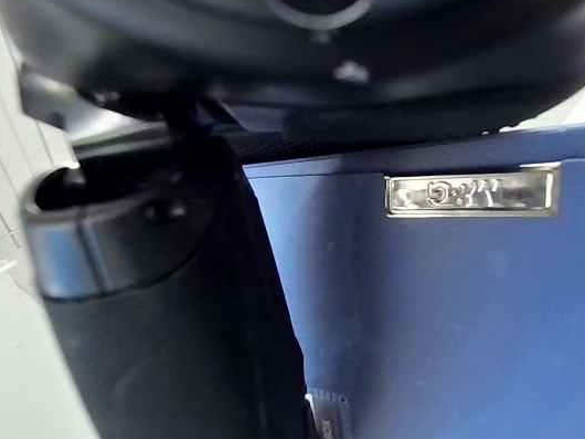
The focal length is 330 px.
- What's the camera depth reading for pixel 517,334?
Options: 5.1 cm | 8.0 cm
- 8.0 cm
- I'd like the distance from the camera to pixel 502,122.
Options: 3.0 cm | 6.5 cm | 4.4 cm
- 6.5 cm
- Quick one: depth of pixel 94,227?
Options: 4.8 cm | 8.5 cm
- 4.8 cm
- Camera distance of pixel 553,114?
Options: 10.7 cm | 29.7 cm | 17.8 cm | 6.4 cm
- 6.4 cm
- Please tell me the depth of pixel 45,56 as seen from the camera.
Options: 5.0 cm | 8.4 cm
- 5.0 cm
